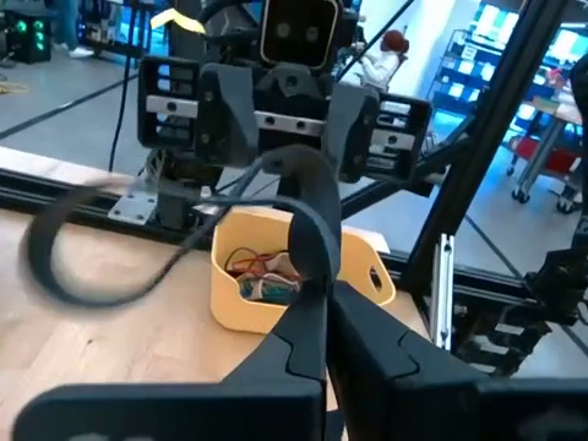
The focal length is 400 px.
shallower of point (93, 61) and point (520, 266): Point (520, 266)
point (365, 369) camera depth: 7 centimetres
Euclidean point (520, 266)–point (87, 61): 529 centimetres
less depth (point (87, 61) vs point (278, 50)): Point (278, 50)
point (214, 277) vs point (90, 152) nearer camera: Point (214, 277)
